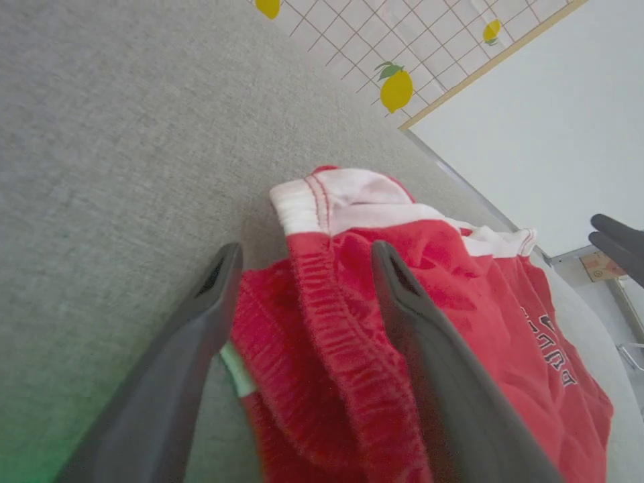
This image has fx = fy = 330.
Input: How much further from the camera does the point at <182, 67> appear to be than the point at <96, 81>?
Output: 3 cm more distance.
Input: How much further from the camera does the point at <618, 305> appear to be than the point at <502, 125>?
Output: 186 cm more distance.
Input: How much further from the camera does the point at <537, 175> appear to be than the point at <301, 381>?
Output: 106 cm more distance.
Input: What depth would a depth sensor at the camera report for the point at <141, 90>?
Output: Looks like 11 cm.
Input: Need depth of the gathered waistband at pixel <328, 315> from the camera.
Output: Close to 9 cm.
